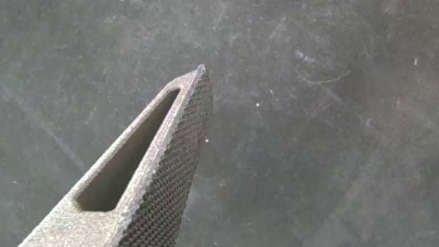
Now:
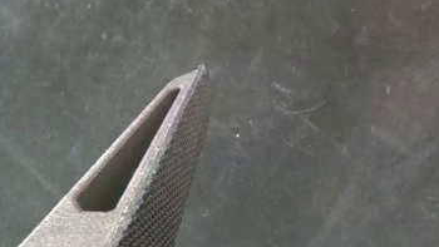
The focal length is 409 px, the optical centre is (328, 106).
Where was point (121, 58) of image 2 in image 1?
[139, 22]
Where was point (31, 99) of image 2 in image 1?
[49, 62]
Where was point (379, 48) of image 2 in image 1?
[408, 17]
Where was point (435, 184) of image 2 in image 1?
out of view
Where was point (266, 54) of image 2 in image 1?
[289, 21]
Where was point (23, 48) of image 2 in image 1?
[40, 9]
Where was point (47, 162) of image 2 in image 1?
[65, 126]
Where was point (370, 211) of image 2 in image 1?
[392, 186]
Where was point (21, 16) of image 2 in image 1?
out of view
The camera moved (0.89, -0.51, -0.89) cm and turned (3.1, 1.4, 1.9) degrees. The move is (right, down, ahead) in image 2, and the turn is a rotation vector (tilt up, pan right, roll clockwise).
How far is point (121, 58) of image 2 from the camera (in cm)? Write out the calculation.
In image 1: (139, 22)
Lens distortion: small
With the camera's turn undone = (139, 22) rotated by (-3.1, -1.4, -1.9) degrees = (126, 50)
Parallax in y = 50 − 58 = -8 px, too small to triangulate
Depth ≈ 30.9 cm
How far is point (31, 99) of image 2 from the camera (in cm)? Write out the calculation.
In image 1: (49, 62)
Lens distortion: small
With the camera's turn undone = (49, 62) rotated by (-3.1, -1.4, -1.9) degrees = (34, 93)
Parallax in y = 93 − 99 = -6 px, too small to triangulate
Depth ≈ 32.1 cm
